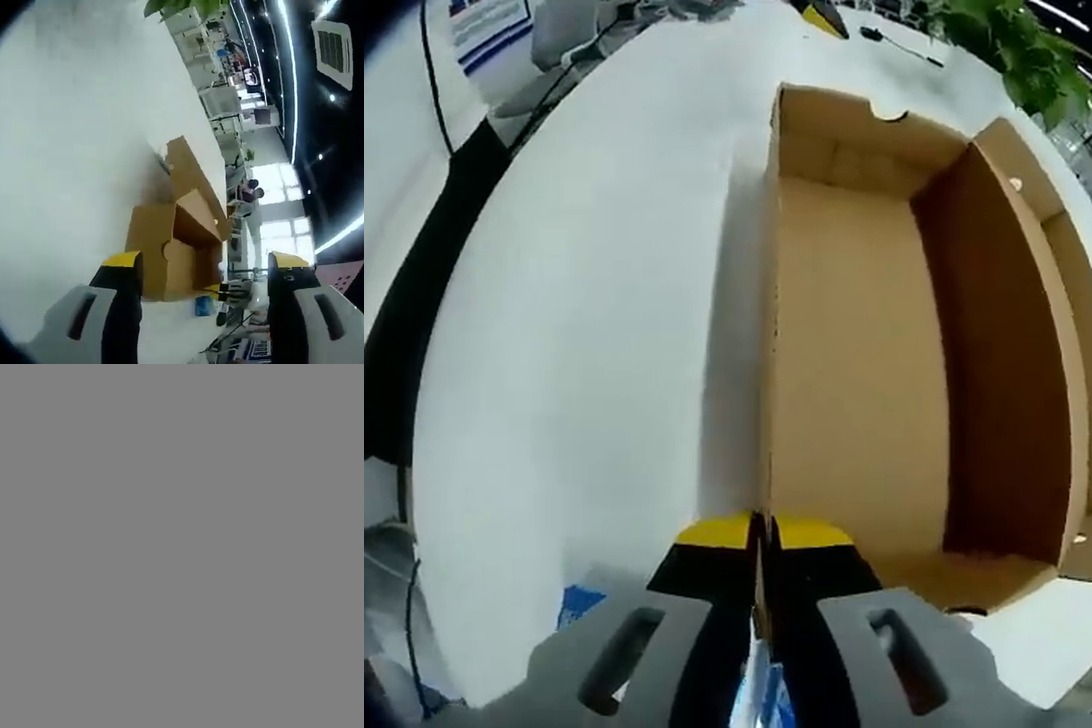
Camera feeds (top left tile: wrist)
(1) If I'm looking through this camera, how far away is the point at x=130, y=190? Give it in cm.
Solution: 29
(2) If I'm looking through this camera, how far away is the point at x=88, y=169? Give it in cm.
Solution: 21
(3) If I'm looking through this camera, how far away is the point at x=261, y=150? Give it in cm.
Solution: 544
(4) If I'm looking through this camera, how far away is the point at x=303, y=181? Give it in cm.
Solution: 399
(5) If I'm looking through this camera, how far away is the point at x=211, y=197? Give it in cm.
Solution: 52
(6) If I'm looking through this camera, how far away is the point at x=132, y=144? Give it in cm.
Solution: 31
